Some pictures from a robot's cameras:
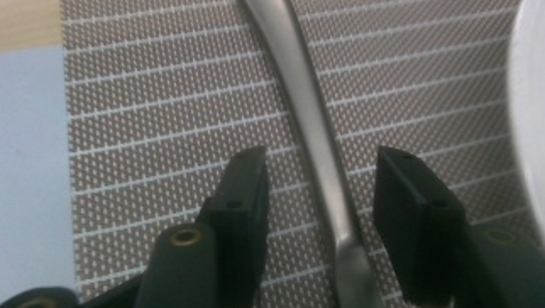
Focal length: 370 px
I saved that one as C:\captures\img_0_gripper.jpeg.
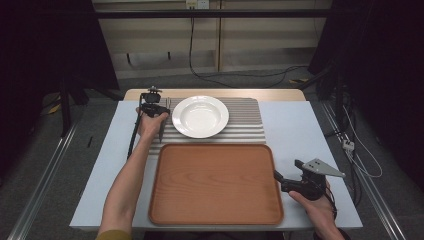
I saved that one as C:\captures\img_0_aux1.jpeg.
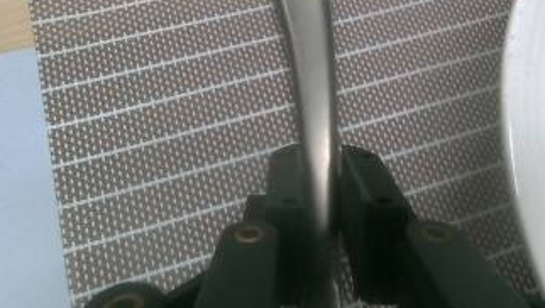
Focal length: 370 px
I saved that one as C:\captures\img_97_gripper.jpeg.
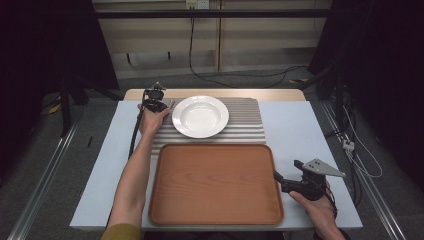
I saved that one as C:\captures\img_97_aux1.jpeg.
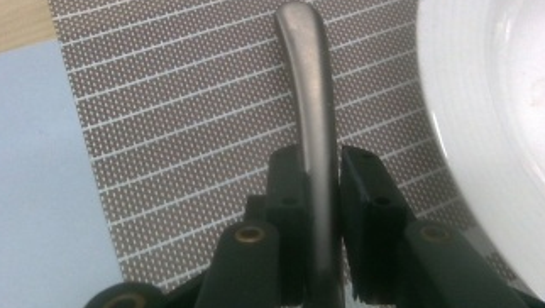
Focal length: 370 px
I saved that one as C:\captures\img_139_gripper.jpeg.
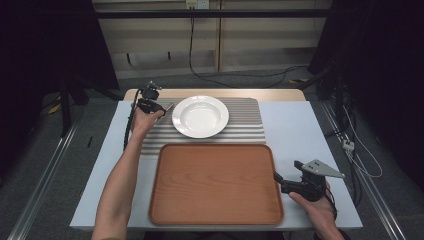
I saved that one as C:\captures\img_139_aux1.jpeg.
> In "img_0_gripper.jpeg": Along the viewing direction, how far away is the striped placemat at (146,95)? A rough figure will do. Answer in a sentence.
The depth is 121mm.
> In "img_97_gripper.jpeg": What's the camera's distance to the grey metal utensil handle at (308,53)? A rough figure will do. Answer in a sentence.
Its depth is about 117mm.
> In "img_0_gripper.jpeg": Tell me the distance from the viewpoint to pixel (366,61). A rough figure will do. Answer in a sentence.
That's 131mm.
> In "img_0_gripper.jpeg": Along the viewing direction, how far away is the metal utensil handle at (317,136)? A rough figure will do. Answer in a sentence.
The metal utensil handle at (317,136) sits about 117mm away.
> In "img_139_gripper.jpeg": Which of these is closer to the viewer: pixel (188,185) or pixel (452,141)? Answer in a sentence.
Pixel (452,141) sits closer.
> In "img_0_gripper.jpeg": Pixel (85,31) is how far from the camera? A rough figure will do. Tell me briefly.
Roughly 129mm.
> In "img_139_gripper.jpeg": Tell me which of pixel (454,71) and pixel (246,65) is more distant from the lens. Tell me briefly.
Pixel (246,65).
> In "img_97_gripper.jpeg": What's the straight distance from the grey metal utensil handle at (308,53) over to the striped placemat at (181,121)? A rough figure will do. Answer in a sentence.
It's about 45mm.
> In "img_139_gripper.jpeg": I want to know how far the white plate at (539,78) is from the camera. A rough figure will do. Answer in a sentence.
I'd estimate 144mm.
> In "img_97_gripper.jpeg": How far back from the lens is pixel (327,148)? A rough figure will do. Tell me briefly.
Estimated at 95mm.
